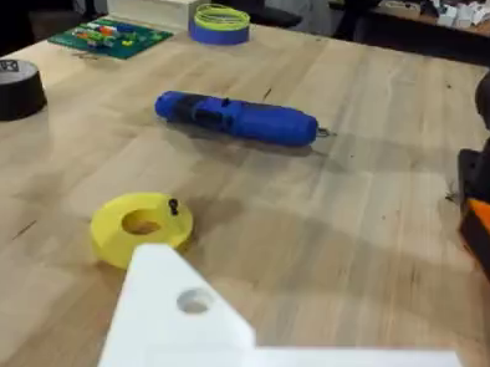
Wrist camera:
Operator: Give me the longest visible dimension of the blue screwdriver. Use millimetres.
Robot: The length of the blue screwdriver is about 211 millimetres.
Operator: Tell me how far into the scene the bare white holder sits, measured from the camera. Use millimetres.
Robot: The z-distance from the camera to the bare white holder is 125 millimetres.
Operator: Measure the width of the blue screwdriver from the image. Use millimetres.
Robot: The breadth of the blue screwdriver is about 44 millimetres.
Operator: Tell me the distance between the black tape roll at [3, 86] and the bare white holder at [184, 324]. Use millimetres.
Robot: The black tape roll and the bare white holder sit about 530 millimetres from each other.
Operator: How far do you reckon the blue screwdriver at [238, 120] is from the small dark screw at [172, 205] (millimetres)?
Robot: The real-world distance between the blue screwdriver and the small dark screw is approximately 182 millimetres.
